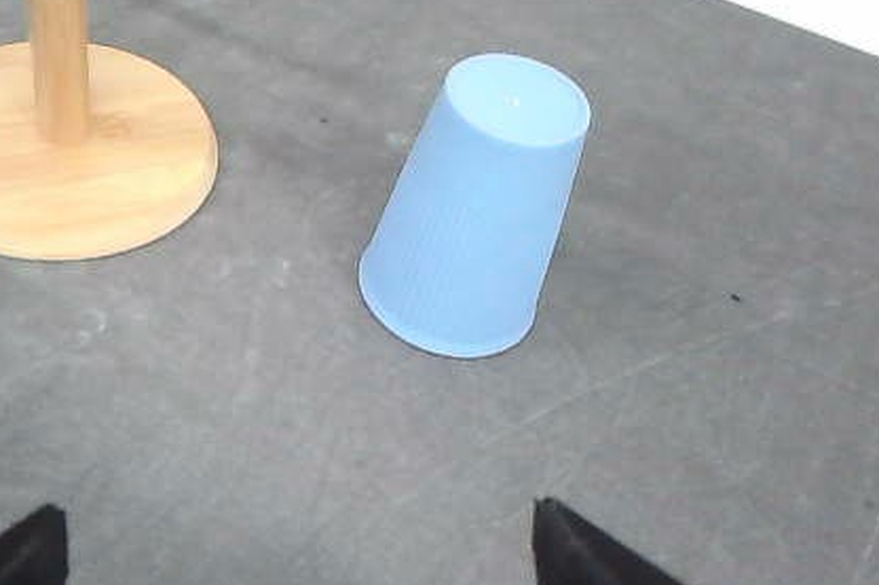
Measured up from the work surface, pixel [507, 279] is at 4 cm.
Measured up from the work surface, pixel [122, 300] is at 0 cm.
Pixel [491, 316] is 2 cm above the work surface.
